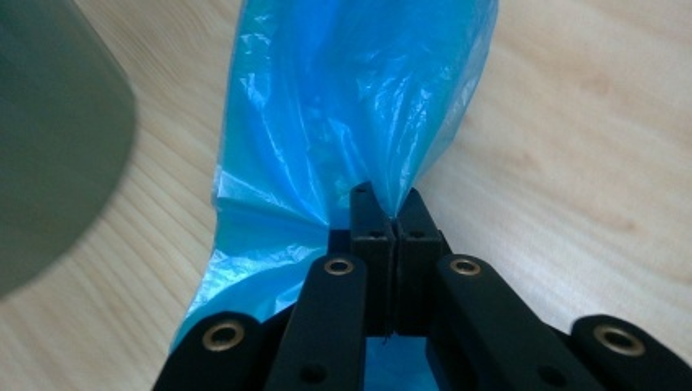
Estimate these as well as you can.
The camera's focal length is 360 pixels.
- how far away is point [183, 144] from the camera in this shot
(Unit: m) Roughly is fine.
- 0.17 meters
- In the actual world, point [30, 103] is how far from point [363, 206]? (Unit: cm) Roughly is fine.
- 12 centimeters
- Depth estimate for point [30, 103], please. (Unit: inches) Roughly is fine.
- 5 inches
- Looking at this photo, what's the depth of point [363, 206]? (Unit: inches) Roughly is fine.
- 4 inches
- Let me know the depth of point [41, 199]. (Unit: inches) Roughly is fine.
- 5 inches
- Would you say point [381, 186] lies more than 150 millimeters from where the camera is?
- Nope
